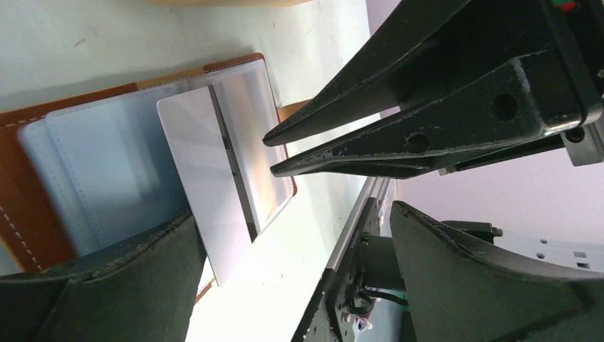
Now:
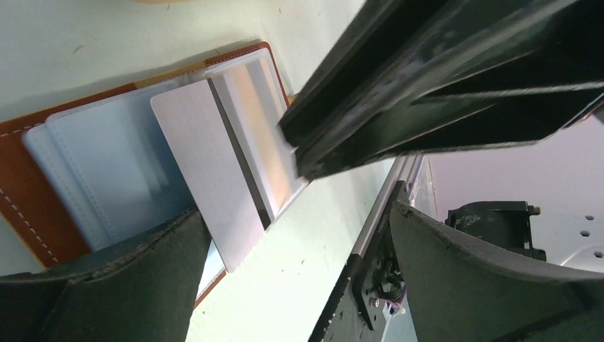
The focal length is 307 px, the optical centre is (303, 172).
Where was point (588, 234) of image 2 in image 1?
[543, 257]
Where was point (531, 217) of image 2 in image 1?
[495, 238]
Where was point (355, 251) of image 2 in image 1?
[329, 266]
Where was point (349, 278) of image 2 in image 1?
[323, 292]
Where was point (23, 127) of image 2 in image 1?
[18, 121]
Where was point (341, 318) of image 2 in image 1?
[315, 333]
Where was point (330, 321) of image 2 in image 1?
[304, 336]
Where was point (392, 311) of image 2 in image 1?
[359, 327]
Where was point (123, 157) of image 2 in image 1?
[120, 160]
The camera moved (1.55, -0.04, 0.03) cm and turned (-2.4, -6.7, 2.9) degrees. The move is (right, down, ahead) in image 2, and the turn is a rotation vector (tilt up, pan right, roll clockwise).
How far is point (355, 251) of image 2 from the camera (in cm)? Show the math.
Match in image 1: (329, 266)
Lens distortion: small
Corrected for the turn = (329, 266) rotated by (2.4, 6.7, -2.9) degrees = (370, 251)
Disparity in x = 370 - 355 = 15 px
Pixels from centre = 370 - 303 = 67 px
Depth = (focal length * move right - pixels from centre * move ahead) / disparity = (307 * 1.55 - 67 * 0.03) / 15 = (475.85 - 2.01) / 15 = 473.84 / 15 = 31.6 cm
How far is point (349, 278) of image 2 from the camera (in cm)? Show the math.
Match in image 1: (323, 292)
Lens distortion: small
Corrected for the turn = (323, 292) rotated by (2.4, 6.7, -2.9) degrees = (365, 277)
Disparity in x = 365 - 349 = 16 px
Pixels from centre = 365 - 303 = 62 px
Depth = (focal length * move right - pixels from centre * move ahead) / disparity = (307 * 1.55 - 62 * 0.03) / 16 = (475.85 - 1.86) / 16 = 473.99 / 16 = 29.6 cm
